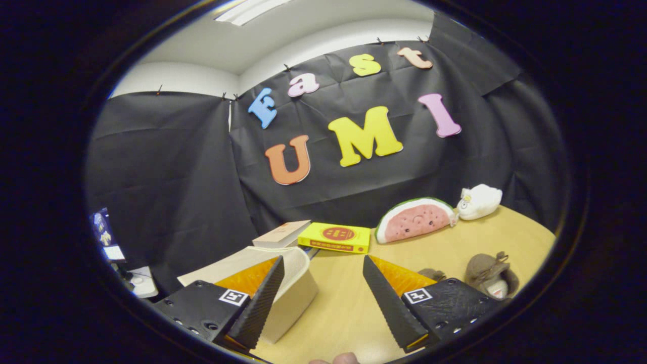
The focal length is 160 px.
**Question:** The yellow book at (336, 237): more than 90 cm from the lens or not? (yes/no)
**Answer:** No.

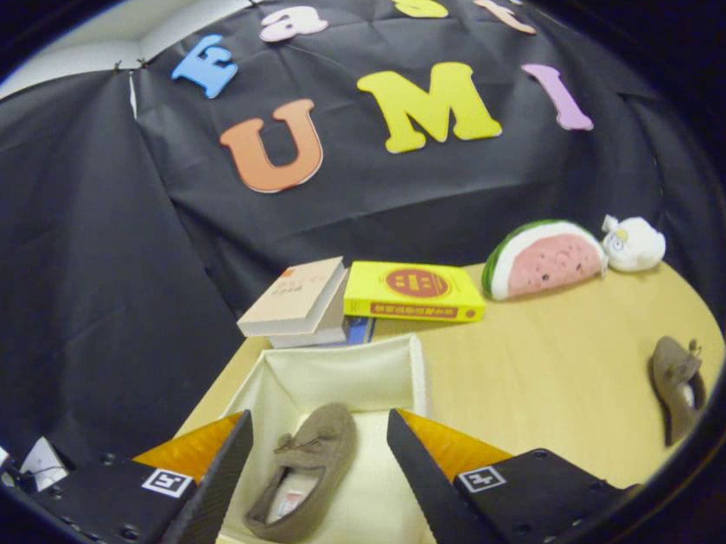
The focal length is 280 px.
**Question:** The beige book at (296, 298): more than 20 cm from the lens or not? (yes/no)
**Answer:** Yes.

